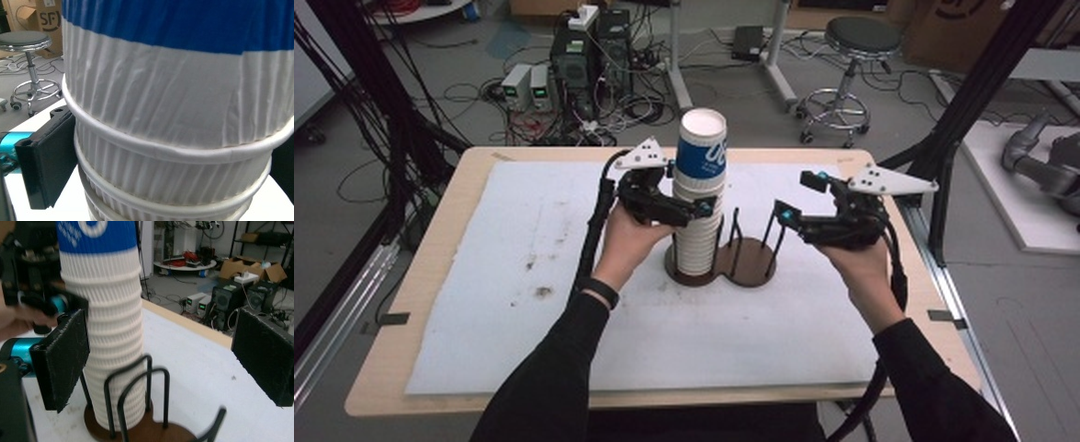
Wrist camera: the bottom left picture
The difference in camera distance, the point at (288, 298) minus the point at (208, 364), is 6.1ft.
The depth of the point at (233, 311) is 5.4ft.
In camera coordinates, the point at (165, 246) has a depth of 10.2ft.
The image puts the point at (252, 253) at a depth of 10.0ft.
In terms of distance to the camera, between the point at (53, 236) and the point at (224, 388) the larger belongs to the point at (224, 388).
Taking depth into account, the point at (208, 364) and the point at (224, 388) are 0.2ft apart.
